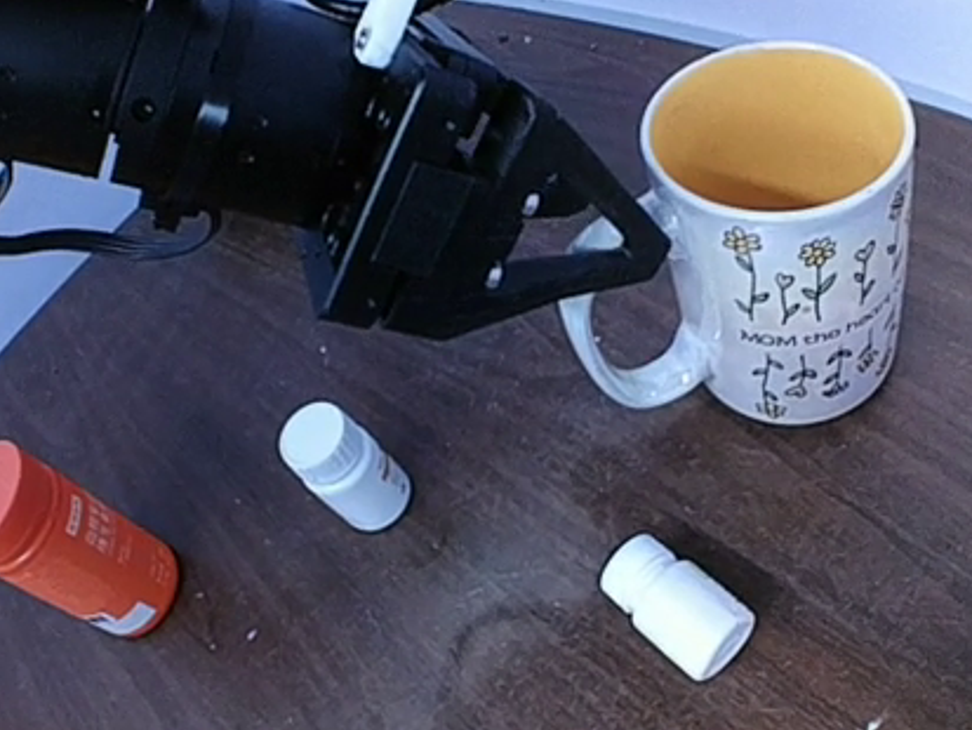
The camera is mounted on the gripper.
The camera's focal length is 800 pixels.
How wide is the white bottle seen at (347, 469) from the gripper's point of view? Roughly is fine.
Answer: About 31 mm
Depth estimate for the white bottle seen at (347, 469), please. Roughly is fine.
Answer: About 305 mm
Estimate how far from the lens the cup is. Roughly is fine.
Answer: About 268 mm
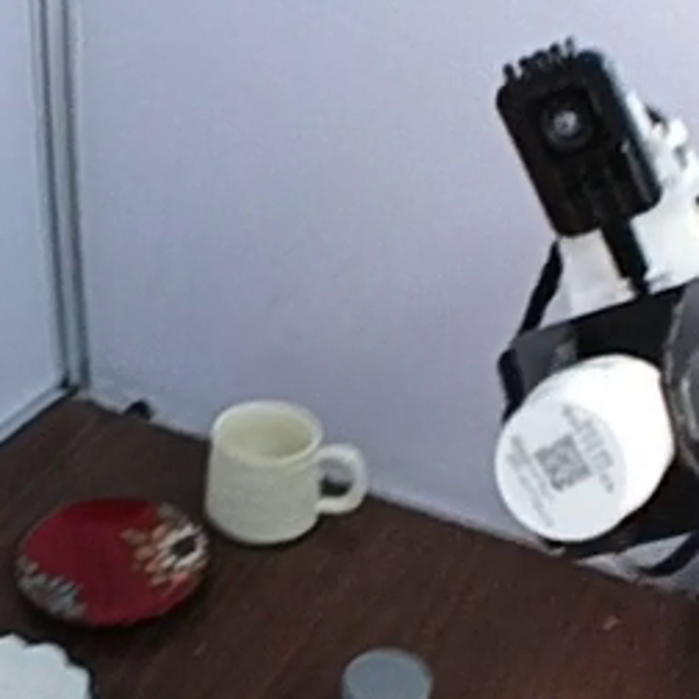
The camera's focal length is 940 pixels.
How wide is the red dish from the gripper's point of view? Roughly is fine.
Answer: About 155 mm
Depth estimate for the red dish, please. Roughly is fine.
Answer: About 764 mm
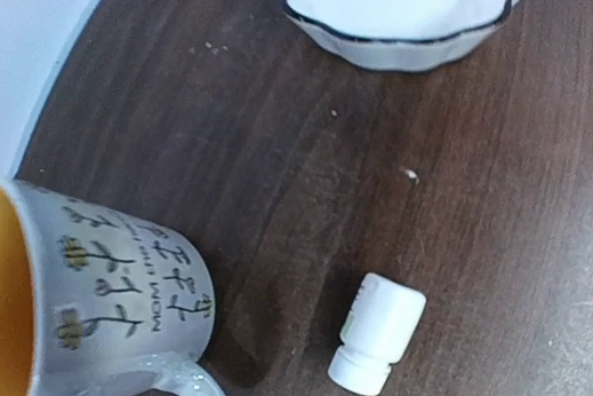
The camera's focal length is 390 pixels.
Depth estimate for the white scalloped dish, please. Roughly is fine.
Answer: About 198 mm
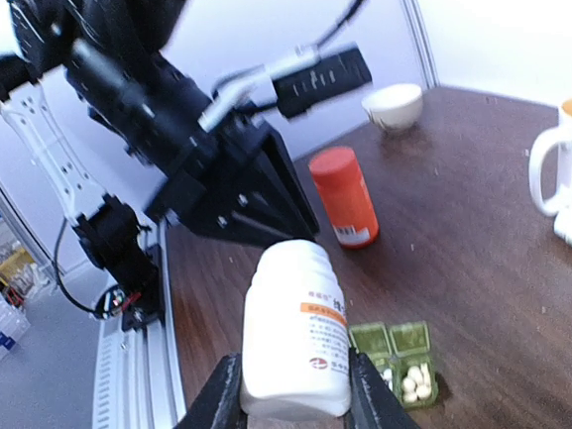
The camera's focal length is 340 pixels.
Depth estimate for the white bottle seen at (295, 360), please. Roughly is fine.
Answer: About 75 mm
